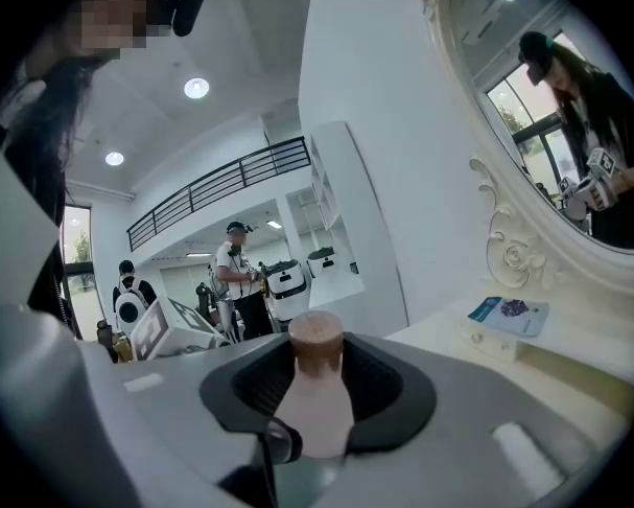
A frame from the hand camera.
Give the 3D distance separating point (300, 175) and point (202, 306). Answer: 310.5 centimeters
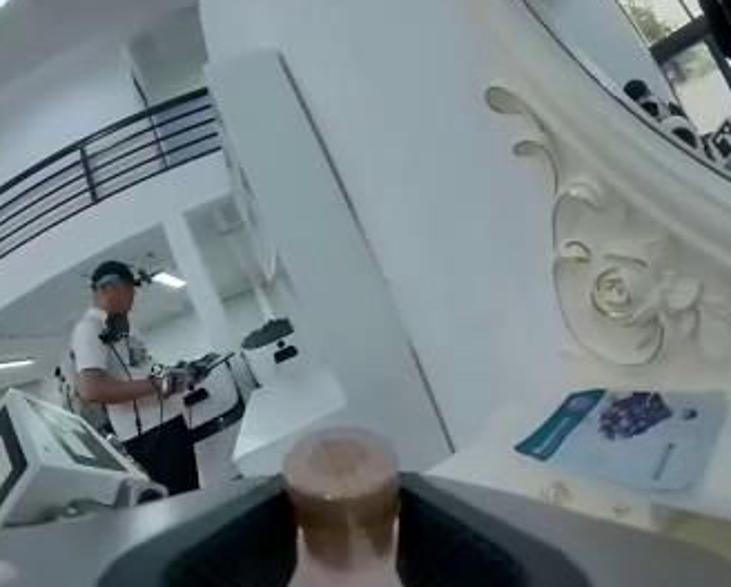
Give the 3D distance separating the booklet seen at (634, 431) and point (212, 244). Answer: 430.7 centimeters
